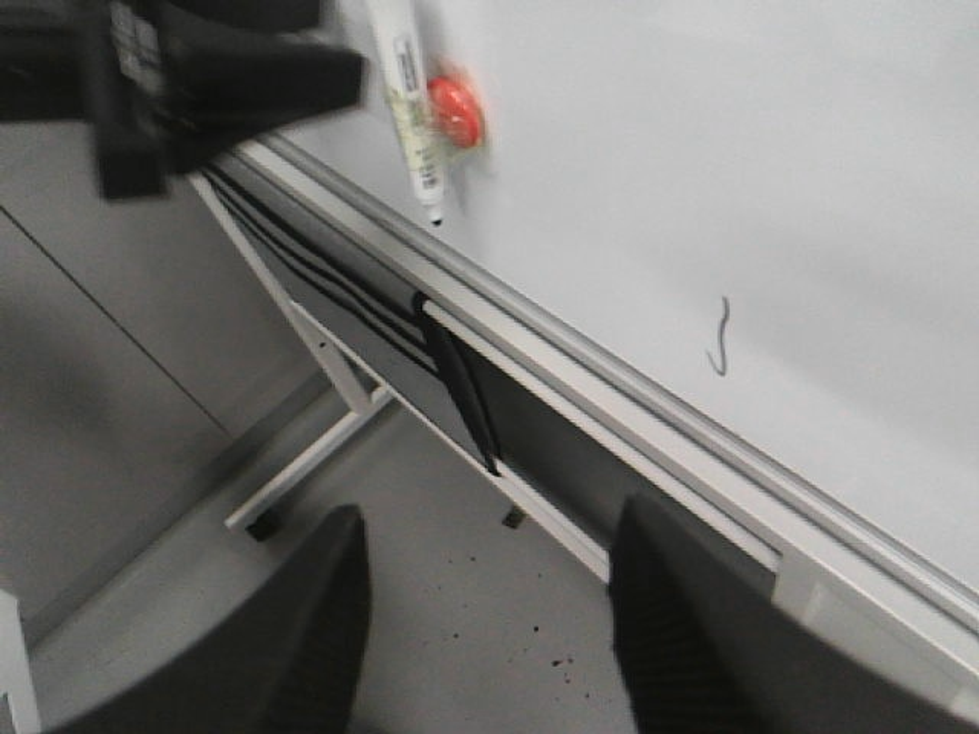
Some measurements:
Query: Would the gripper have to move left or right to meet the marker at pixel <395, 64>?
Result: left
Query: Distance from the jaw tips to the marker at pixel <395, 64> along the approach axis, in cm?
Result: 18.7
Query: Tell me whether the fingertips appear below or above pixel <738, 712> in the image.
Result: above
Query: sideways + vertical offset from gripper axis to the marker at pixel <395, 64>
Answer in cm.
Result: left by 3.4 and up by 7.2
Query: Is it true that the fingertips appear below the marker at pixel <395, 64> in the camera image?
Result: yes
